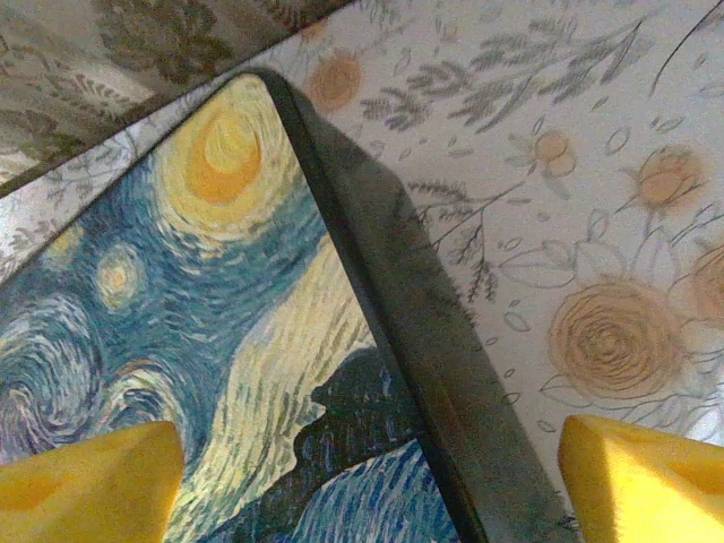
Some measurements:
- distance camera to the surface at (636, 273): 14.5 centimetres
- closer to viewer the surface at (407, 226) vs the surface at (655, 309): The surface at (655, 309)
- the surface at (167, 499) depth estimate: 8.4 centimetres
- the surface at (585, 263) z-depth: 15.3 centimetres
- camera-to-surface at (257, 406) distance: 10.3 centimetres
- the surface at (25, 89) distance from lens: 25.4 centimetres
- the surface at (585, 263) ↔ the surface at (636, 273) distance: 1.6 centimetres
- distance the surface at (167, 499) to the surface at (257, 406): 2.6 centimetres
